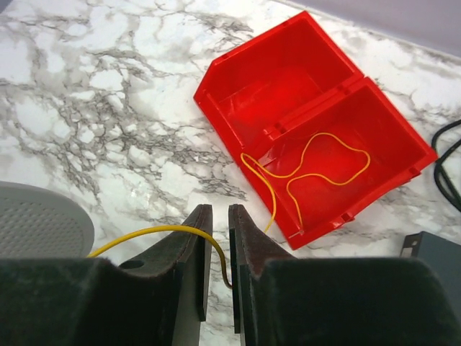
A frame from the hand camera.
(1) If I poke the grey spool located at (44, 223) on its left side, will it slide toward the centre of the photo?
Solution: yes
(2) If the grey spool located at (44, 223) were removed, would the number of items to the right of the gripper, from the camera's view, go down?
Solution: no
